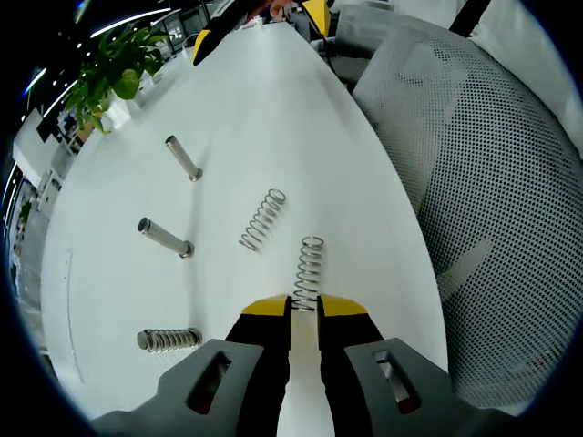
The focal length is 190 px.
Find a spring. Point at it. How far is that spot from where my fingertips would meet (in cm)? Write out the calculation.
Where the fingertips would meet: pixel (304, 304), depth ≈ 11.6 cm
Spring: pixel (270, 207), depth ≈ 16.5 cm
Forward = object depth − fingertip depth = 16.5 − 11.6 = 4.9 cm
Right of the fingertips ≈ -2.9 cm
Down from the fingertips ≈ -6.4 cm
Total distance = √(forward² + right² + down²) = √(4.9² + (-2.9)² + (-6.4)²) = 8.6 cm
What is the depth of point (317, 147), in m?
0.19
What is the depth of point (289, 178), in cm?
17.8
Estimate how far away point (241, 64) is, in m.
0.37
